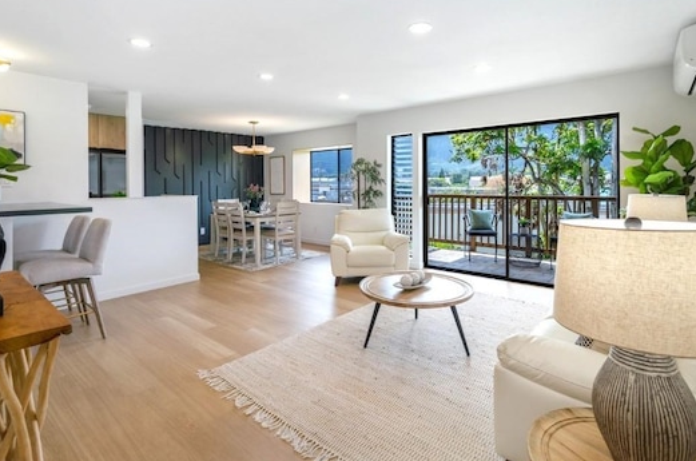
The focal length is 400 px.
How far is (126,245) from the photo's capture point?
444 cm

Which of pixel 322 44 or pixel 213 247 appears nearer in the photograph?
pixel 322 44

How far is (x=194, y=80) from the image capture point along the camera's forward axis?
4229 millimetres

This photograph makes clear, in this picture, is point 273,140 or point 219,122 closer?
point 219,122

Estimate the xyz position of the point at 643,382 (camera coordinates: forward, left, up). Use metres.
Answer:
(0.89, -0.66, -0.34)

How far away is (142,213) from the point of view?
455cm

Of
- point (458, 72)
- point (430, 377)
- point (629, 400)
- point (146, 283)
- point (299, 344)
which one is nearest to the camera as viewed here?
point (629, 400)

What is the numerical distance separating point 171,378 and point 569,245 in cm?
243

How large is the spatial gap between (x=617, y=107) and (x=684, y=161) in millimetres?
1064

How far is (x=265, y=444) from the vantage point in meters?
1.91

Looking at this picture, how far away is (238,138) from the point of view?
28.0ft

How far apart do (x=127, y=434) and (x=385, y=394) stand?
131cm

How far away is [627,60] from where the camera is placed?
11.3 feet

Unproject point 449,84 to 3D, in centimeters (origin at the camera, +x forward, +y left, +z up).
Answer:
(432, -111, 159)

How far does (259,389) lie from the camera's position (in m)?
2.37

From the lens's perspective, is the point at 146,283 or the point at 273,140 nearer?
the point at 146,283

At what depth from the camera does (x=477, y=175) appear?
645 centimetres

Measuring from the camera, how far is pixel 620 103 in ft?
12.7

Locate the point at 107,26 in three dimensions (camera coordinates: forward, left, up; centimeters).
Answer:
(276, 164, 140)

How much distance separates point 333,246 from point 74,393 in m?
2.86

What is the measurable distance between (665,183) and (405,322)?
2.39m

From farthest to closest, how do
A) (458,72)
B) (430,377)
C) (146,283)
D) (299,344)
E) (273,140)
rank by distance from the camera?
1. (273,140)
2. (146,283)
3. (458,72)
4. (299,344)
5. (430,377)

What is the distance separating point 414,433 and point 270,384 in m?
0.93
